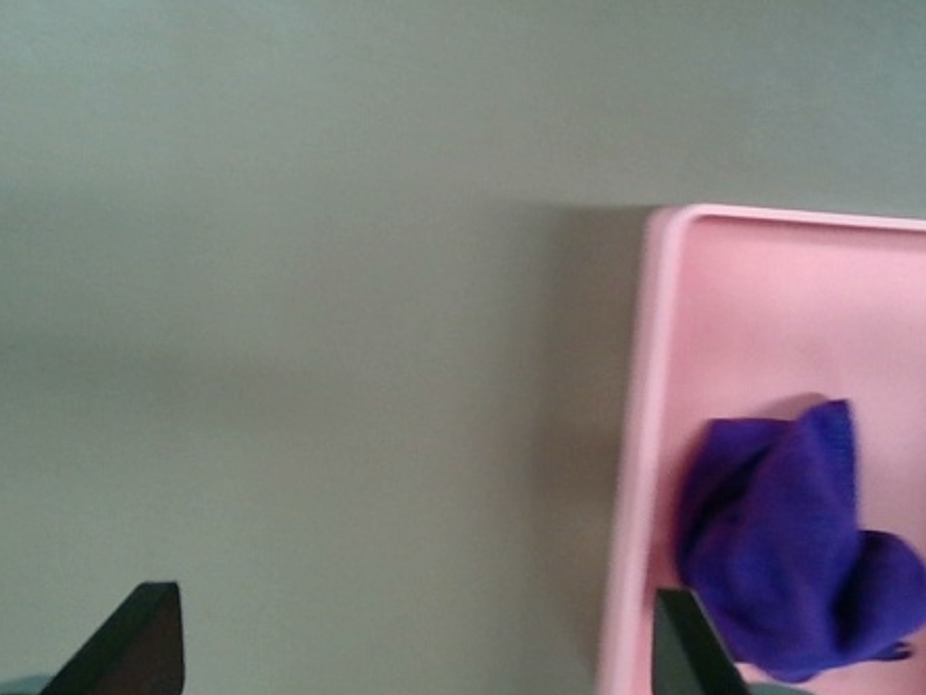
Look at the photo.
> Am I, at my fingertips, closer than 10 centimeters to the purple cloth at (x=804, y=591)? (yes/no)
no
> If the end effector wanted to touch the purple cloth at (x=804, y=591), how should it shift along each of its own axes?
right 16.0 centimeters, then down 9.0 centimeters, then forward 19.0 centimeters
